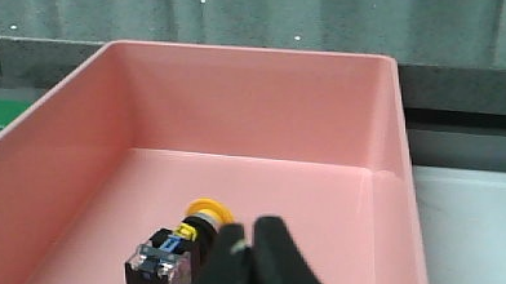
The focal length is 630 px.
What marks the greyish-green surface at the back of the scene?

Small pale specks

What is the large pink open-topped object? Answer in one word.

Bin

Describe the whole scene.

A pink plastic bin fills most of the view, with a small electrical part with a yellow round end lying inside it. Dark gripper fingers reach in from the bottom edge next to the part. Behind the bin is a greyish-green surface, with a pale surface to the right and a bit of green at the left.

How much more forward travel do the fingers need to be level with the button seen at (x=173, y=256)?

209mm

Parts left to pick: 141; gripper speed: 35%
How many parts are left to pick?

141 parts

